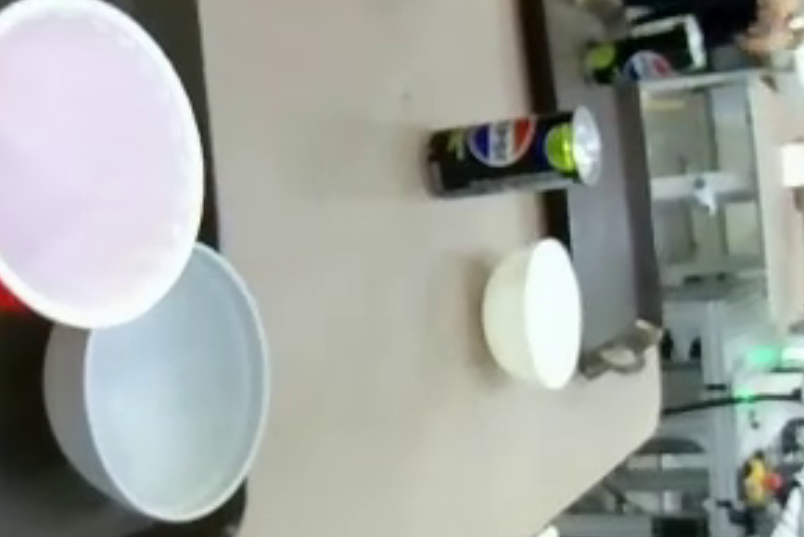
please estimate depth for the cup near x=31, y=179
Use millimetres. 348 millimetres.
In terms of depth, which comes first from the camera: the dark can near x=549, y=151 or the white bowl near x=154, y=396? Closer: the white bowl
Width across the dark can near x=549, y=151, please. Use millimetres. I'd say 47 millimetres.
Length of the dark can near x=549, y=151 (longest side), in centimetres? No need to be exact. 12 centimetres end to end.
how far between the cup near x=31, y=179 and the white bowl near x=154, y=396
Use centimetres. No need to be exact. Roughly 13 centimetres in a straight line.
